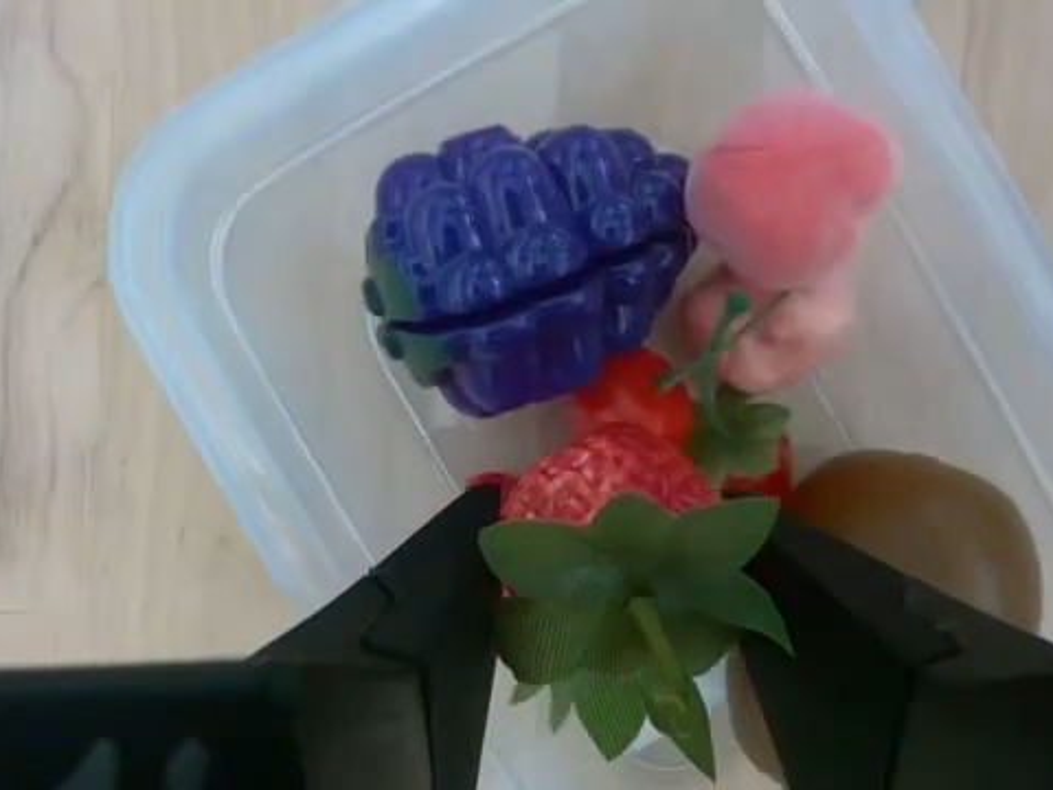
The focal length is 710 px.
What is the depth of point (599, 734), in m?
0.093
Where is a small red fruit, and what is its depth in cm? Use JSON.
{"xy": [624, 398], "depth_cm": 12.9}
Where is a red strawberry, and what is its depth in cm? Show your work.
Pixel: (619, 461)
Edges: (517, 483), (689, 462)
Apparent size = √((689 - 517)² + (483 - 462)²) = 173 px
Physical size ≈ 2.4 cm
Depth = focal length · physical size / apparent size = 710 · 2.4 / 173 = 9.8 cm
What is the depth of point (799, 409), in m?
0.159
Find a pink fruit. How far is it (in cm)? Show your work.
Pixel: (795, 172)
Edges: (724, 255), (860, 118)
Apparent size = √((860 - 724)² + (255 - 118)²) = 193 px
Physical size ≈ 2.9 cm
Depth = focal length · physical size / apparent size = 710 · 2.9 / 193 = 10.7 cm
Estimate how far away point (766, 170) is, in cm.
10.9
